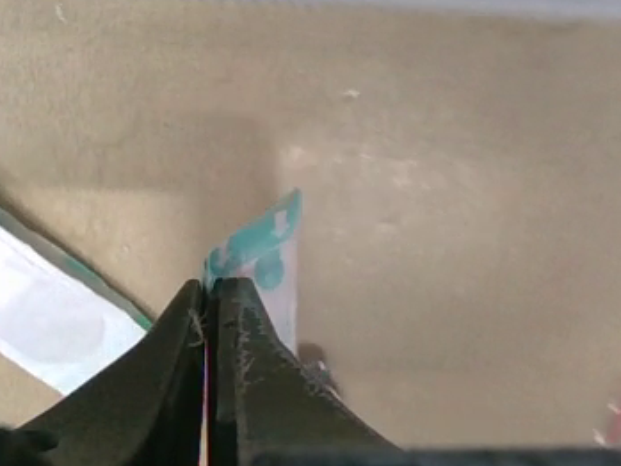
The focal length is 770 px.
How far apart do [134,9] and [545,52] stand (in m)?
0.089

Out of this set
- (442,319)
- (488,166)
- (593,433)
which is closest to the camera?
(488,166)

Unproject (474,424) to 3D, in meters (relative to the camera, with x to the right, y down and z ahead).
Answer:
(0.045, 0.052, 0.220)

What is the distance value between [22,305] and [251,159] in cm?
6.3

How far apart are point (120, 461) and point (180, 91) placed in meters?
0.105

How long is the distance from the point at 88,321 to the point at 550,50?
0.402 ft

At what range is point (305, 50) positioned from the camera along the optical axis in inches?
6.27

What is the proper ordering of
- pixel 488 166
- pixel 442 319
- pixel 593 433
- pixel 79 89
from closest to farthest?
pixel 79 89 < pixel 488 166 < pixel 442 319 < pixel 593 433

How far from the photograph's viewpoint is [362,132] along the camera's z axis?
0.171 m

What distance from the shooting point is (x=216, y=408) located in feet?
0.301

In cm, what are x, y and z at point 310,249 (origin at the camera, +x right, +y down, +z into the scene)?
(0.0, 0.4, 18.4)

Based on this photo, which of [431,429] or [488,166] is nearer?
[488,166]

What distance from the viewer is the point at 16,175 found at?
0.536ft

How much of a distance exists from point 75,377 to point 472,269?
0.102 metres

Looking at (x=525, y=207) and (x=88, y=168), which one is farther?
(x=525, y=207)

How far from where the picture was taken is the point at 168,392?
92 millimetres

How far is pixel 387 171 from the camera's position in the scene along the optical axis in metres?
0.177

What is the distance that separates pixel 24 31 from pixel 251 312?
0.245 feet

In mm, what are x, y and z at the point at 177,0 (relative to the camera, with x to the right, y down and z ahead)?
(-27, -47, 150)

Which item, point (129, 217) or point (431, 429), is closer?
point (129, 217)

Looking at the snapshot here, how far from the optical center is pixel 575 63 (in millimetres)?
170

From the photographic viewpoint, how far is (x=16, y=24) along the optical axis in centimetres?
14.7

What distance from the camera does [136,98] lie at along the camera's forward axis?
0.159 meters
